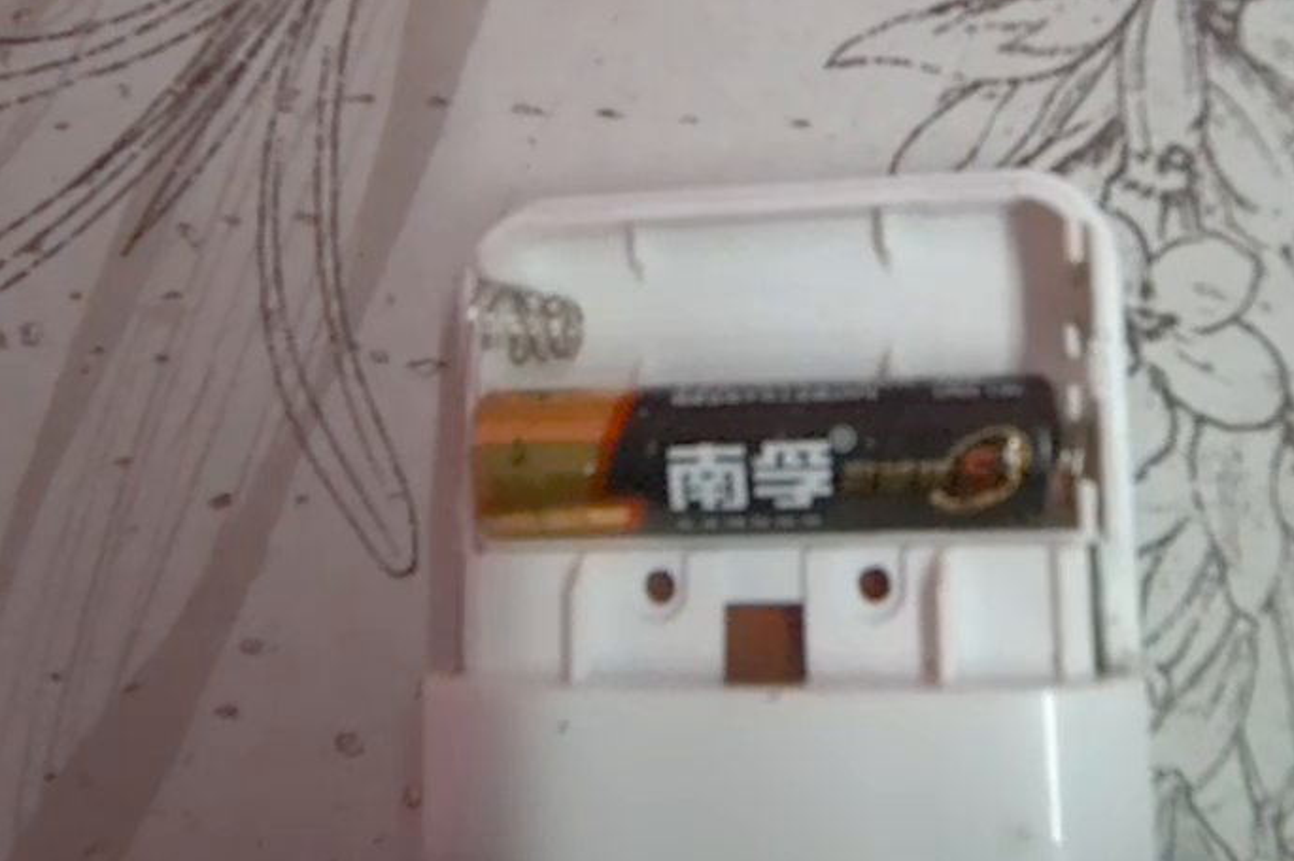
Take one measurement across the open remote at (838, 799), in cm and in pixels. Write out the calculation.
Physical span: about 5.2 cm
Endpoints: (422, 815), (1151, 788)
Apparent span = sqrt((1151 - 422)^2 + (815 - 788)^2) = 729 px
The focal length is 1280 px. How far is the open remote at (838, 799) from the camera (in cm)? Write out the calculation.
Depth = focal length * physical span / apparent span = 1280 * 5.2 / 729 = 9.1 cm
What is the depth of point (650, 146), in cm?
11.5
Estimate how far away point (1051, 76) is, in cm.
10.8
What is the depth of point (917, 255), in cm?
10.6
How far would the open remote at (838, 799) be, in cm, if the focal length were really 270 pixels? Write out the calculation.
Depth = focal length * physical span / apparent span = 270 * 5.2 / 729 = 1.9 cm
